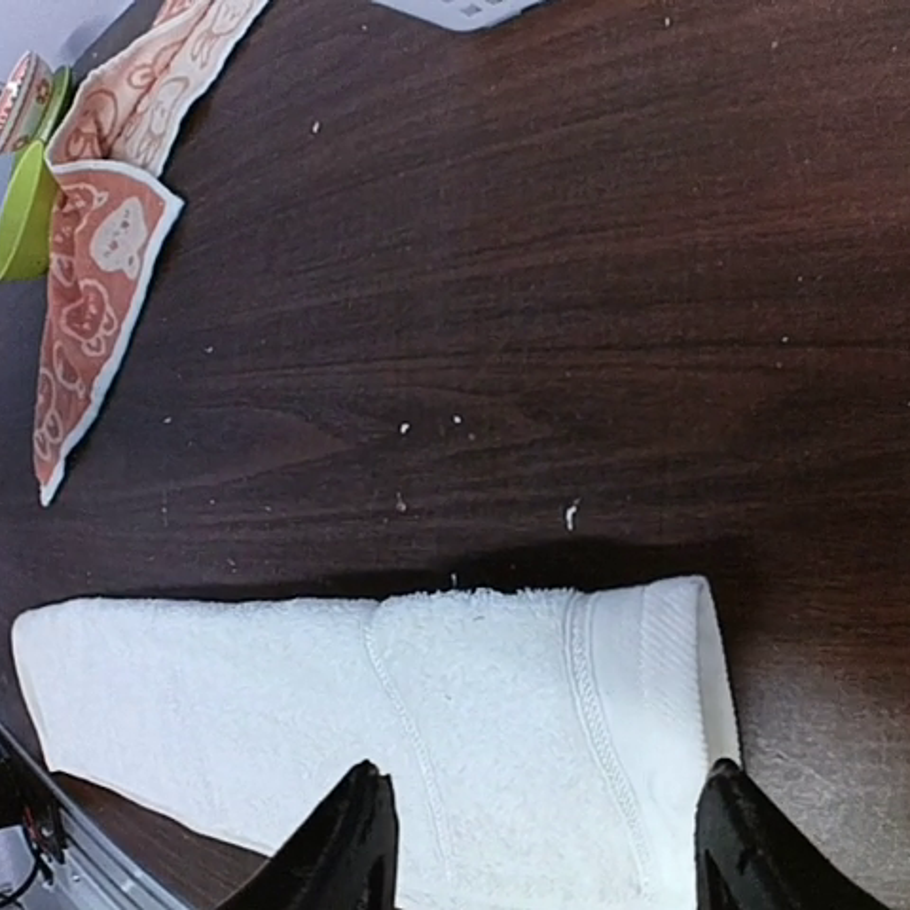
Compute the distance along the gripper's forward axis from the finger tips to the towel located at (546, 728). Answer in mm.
55 mm
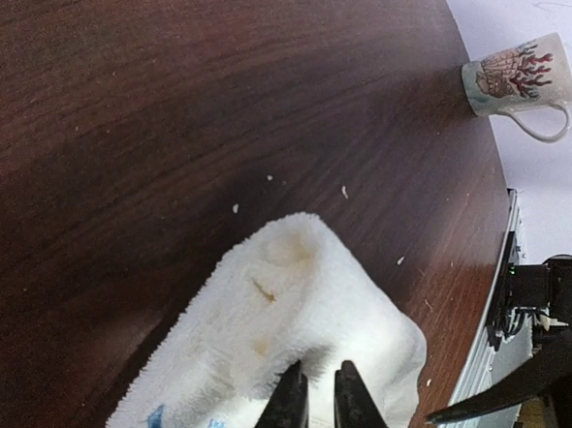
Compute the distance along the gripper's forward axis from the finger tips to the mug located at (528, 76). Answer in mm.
276 mm
